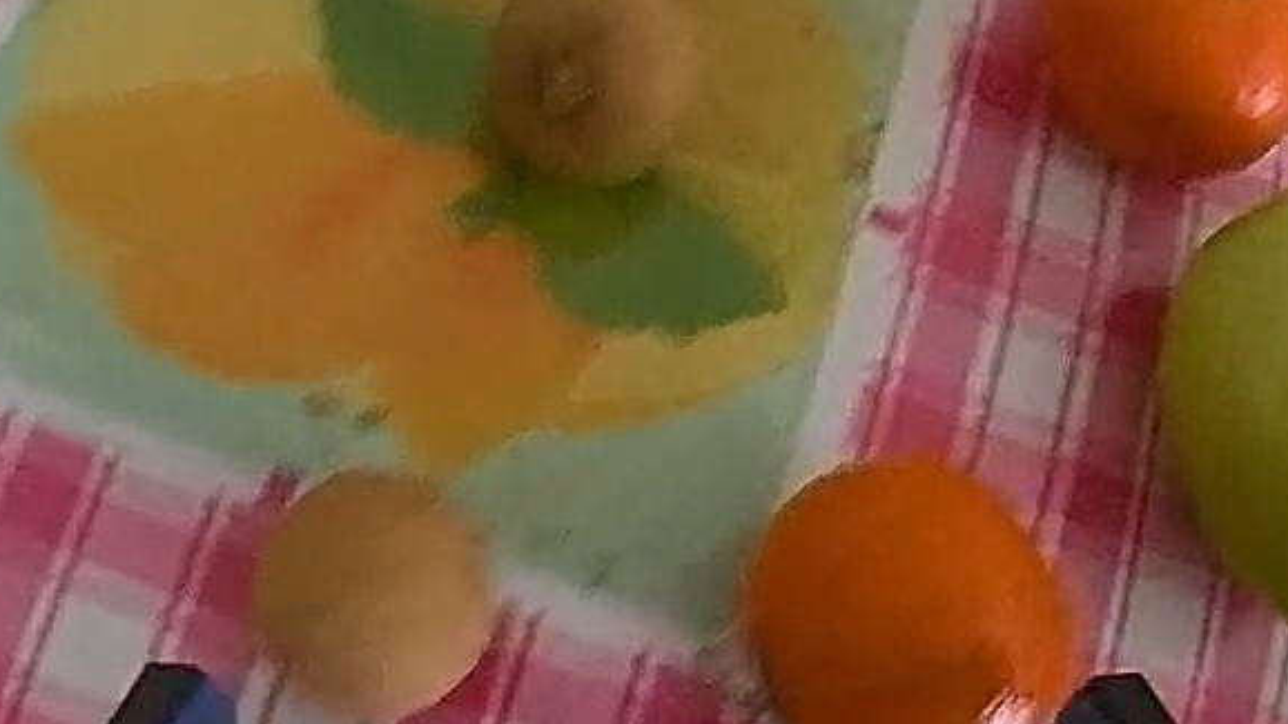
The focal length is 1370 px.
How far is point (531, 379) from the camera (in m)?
0.16
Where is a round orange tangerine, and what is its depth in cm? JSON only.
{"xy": [908, 627], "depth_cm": 12.7}
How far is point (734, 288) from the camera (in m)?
0.17
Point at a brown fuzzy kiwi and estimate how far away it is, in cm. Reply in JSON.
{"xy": [377, 595], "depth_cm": 13.0}
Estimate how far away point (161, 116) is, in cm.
16.1
